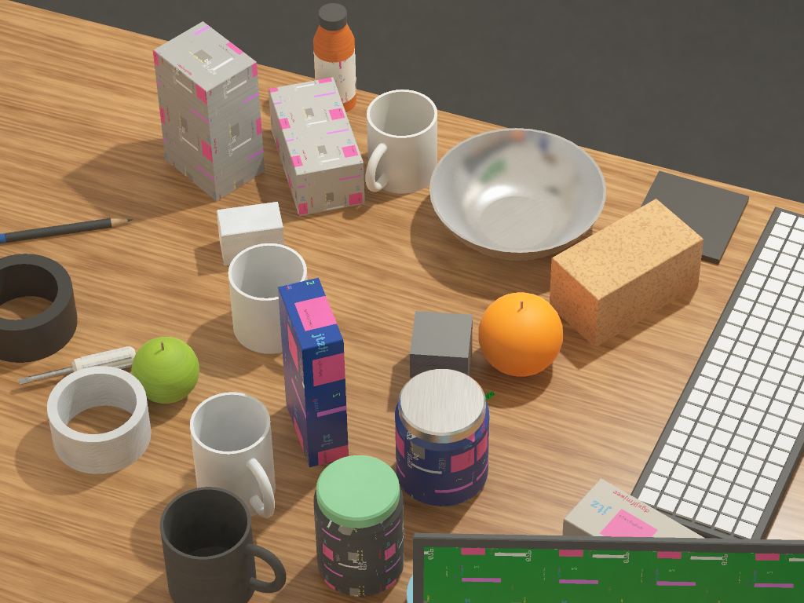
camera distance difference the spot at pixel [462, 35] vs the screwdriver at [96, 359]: 4 feet
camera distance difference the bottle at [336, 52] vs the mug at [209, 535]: 1 foot
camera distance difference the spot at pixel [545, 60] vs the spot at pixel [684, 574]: 5 feet
